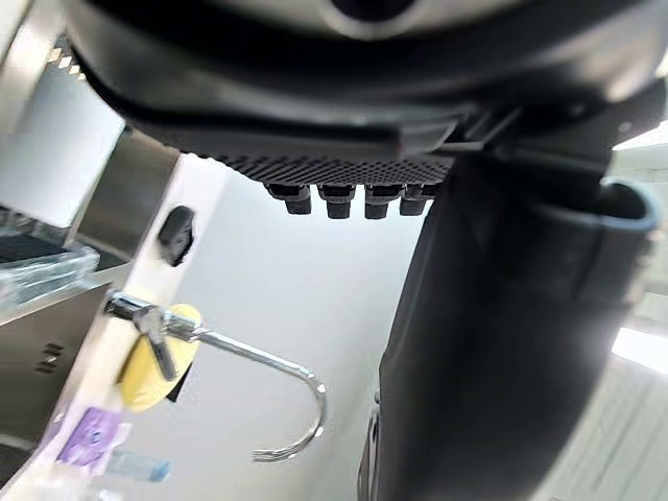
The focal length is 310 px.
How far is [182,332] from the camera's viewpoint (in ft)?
1.62

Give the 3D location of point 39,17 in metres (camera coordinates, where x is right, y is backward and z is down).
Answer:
(-0.147, -0.136, -0.117)

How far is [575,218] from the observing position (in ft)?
0.15

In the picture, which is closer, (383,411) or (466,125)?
(466,125)

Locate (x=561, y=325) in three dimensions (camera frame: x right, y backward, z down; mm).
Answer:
(34, -50, 9)

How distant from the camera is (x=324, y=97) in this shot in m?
0.05

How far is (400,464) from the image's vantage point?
0.237 ft

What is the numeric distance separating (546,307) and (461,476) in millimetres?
41

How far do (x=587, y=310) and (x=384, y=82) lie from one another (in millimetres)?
47

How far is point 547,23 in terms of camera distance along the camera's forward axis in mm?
37

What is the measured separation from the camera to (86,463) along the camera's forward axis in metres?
0.58

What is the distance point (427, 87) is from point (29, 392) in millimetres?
636

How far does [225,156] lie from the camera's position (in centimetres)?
6.5

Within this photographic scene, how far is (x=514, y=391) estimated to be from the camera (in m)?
0.06

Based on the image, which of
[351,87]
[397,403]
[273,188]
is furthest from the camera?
[273,188]

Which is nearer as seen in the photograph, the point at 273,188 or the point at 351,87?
the point at 351,87

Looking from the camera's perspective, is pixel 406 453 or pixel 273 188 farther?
pixel 273 188

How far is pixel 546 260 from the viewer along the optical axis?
0.05m

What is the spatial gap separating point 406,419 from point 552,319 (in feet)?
0.12

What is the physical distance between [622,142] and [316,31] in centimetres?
4.9

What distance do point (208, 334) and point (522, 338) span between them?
1.777 ft

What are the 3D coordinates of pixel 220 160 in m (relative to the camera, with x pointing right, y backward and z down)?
(-0.028, -0.067, -0.023)

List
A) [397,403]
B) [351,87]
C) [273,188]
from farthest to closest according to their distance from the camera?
[273,188], [397,403], [351,87]
